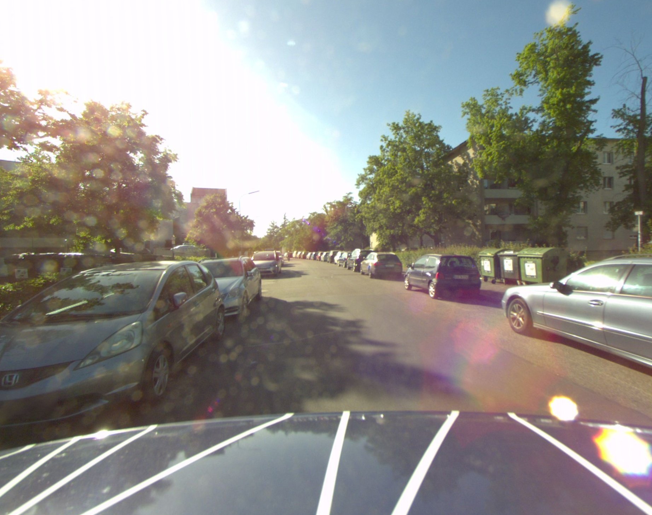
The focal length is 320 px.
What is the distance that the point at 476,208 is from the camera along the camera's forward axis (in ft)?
109

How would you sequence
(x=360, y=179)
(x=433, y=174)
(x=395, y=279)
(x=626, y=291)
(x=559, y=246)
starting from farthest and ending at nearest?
1. (x=360, y=179)
2. (x=433, y=174)
3. (x=559, y=246)
4. (x=395, y=279)
5. (x=626, y=291)

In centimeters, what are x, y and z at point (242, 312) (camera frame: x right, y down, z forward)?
(-195, 130, 779)

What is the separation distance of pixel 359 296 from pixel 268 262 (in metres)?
10.1

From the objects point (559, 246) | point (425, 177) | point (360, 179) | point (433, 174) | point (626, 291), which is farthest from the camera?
point (360, 179)

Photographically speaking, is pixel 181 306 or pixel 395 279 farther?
pixel 395 279

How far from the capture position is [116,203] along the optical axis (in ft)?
70.3

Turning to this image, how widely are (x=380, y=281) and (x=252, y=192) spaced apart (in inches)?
1049

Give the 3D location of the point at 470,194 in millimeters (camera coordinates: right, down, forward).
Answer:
(16049, -6918, 34216)

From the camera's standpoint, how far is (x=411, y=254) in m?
25.4

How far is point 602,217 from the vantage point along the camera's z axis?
109ft

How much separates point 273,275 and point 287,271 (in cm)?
554

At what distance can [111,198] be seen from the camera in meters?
18.5

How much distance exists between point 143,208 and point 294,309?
13.9m

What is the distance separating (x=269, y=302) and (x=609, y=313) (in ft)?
29.5

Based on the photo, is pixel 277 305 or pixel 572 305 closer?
pixel 572 305

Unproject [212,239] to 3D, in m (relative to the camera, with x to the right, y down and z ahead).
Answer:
(-10.85, -1.77, 32.11)

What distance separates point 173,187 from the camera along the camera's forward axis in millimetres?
20232

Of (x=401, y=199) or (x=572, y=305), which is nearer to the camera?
(x=572, y=305)

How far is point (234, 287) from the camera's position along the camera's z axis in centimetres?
807

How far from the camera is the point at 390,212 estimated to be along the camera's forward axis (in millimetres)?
33450

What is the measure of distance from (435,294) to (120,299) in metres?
8.15

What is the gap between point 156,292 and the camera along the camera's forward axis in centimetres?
481
